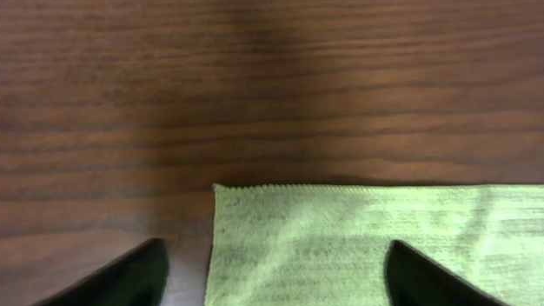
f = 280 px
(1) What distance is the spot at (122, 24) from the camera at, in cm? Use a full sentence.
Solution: From the viewpoint of this photo, the spot at (122, 24) is 14.9 centimetres away.
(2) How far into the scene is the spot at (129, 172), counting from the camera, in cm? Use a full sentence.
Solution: The spot at (129, 172) has a depth from the camera of 14.3 centimetres.
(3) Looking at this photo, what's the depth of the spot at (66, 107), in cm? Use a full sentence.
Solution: The spot at (66, 107) appears at a camera distance of 14.0 centimetres.
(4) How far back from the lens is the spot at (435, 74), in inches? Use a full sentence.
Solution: The spot at (435, 74) is at a depth of 7.3 inches.
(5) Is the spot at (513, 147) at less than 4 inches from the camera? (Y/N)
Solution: N
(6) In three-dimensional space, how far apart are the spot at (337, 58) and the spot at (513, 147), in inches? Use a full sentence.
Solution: A string stretched from the spot at (337, 58) to the spot at (513, 147) would measure 5.5 inches.
